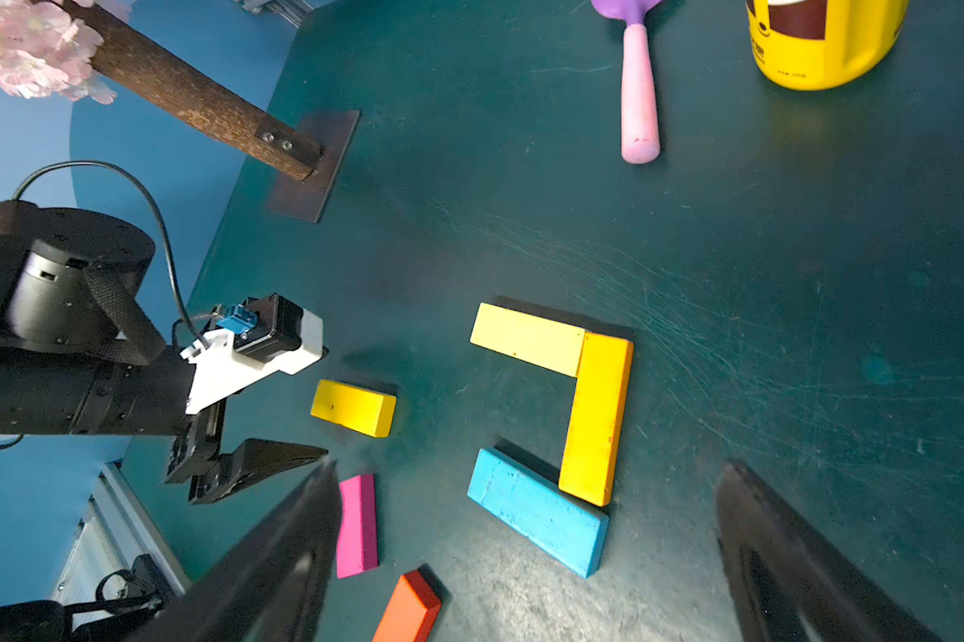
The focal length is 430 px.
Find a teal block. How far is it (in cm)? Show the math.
Position in the image: (563, 524)
Edge pixels: (473, 474), (601, 550)
Apparent span = sqrt((601 - 473)^2 + (550 - 474)^2) = 149 px
Real span: about 9.1 cm
Distance = focal length * real span / apparent span = 430 * 9.1 / 149 = 26.3 cm
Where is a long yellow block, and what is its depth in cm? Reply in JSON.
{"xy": [355, 408], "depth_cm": 36.6}
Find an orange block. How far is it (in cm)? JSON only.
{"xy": [411, 614], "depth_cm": 28.1}
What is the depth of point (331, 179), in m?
0.536
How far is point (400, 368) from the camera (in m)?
0.373
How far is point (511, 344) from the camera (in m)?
0.305
